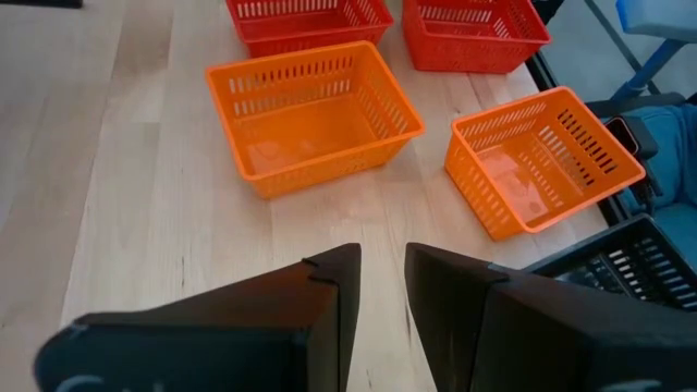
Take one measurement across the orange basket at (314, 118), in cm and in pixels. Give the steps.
Real span ~ 11.7 cm
Edges: (299, 51), (337, 177)
Span in the image = sqrt((337 - 299)**2 + (177 - 51)**2) = 132 px
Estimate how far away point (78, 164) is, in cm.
28.9
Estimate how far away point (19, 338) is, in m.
0.227
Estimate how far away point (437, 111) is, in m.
0.391
